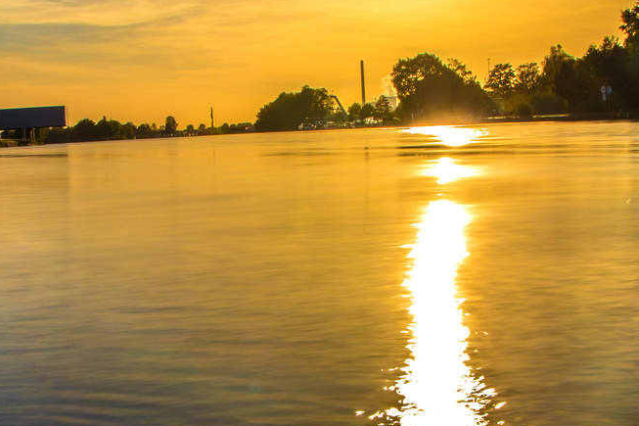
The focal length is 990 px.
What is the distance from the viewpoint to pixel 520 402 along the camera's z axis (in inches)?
243

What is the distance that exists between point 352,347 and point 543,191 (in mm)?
15167

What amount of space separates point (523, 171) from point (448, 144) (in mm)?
34972

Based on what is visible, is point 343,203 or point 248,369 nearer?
point 248,369

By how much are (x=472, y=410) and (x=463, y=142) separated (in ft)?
205

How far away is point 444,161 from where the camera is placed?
40.1 meters

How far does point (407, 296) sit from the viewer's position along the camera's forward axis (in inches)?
385

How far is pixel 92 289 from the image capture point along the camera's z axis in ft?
35.1

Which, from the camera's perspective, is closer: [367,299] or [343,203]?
[367,299]

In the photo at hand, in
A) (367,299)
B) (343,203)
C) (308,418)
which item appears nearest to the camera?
(308,418)

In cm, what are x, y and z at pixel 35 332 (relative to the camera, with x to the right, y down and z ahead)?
(-248, 104, 860)

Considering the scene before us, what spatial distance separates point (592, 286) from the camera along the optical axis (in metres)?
9.99

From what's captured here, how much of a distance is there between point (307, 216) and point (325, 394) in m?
11.8

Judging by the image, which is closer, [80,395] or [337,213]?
[80,395]

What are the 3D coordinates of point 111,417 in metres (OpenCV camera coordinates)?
(-1.28, 1.26, 6.05)

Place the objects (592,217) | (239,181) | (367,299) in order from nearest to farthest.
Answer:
(367,299) → (592,217) → (239,181)

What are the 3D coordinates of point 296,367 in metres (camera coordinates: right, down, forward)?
(-0.16, 1.12, 7.13)

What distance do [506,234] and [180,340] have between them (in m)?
7.41

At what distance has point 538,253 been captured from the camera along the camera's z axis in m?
12.4

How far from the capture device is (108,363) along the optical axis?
24.2 feet

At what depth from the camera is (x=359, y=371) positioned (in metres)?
6.99

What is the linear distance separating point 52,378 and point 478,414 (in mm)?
3056

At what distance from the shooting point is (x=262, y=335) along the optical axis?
8192 millimetres
